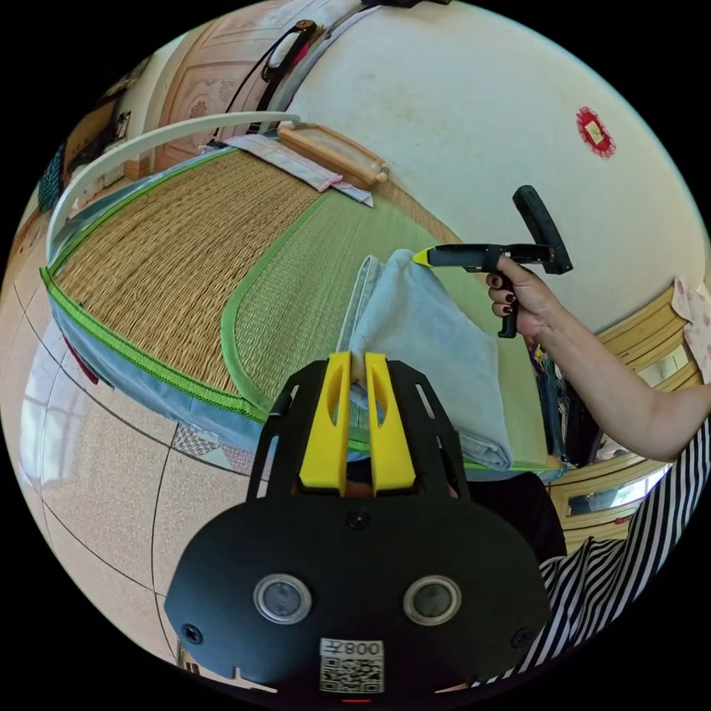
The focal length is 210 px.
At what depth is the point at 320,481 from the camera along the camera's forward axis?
6.1cm

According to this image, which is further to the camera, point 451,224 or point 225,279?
point 451,224

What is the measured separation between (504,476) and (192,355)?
3.068 feet

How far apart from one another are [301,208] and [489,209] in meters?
1.16

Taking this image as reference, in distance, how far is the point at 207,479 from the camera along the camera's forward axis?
671 millimetres

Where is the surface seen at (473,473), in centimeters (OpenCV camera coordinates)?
(29.6, 28.8, 45.1)

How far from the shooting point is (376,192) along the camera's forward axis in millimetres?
742

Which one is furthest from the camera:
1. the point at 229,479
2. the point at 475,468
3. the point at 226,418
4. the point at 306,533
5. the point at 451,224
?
the point at 451,224

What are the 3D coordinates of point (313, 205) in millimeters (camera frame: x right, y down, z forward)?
(-125, -426, 464)

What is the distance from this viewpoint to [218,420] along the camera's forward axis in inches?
9.50

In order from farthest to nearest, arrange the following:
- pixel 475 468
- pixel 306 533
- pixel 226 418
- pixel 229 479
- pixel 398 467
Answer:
pixel 229 479 → pixel 475 468 → pixel 226 418 → pixel 398 467 → pixel 306 533

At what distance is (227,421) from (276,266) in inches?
10.48

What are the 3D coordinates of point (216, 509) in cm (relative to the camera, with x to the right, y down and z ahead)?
(-62.3, 63.9, 63.8)

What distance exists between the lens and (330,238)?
0.45m

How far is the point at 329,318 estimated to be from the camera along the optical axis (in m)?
0.35

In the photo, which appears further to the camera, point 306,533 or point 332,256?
point 332,256

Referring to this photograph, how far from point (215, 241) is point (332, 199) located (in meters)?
0.42

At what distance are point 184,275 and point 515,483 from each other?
1109 mm

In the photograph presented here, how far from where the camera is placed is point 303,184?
19.29 inches

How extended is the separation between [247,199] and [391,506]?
581 mm

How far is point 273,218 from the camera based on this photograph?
375 millimetres

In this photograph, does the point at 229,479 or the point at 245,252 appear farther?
the point at 229,479

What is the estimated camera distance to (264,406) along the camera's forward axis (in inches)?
9.38
